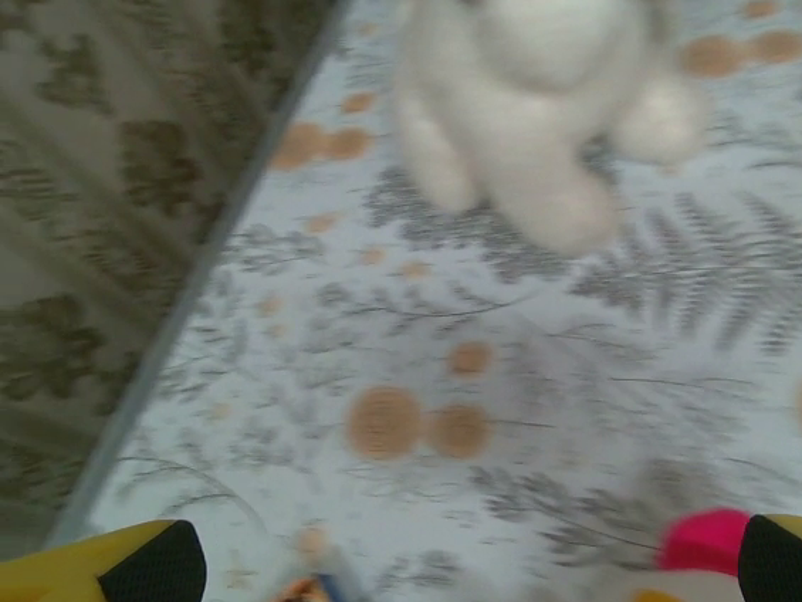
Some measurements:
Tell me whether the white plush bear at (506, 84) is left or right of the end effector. right
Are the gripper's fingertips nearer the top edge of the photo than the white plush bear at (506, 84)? no
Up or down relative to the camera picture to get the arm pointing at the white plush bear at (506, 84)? up
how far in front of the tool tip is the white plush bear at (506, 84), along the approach about 18.2 centimetres
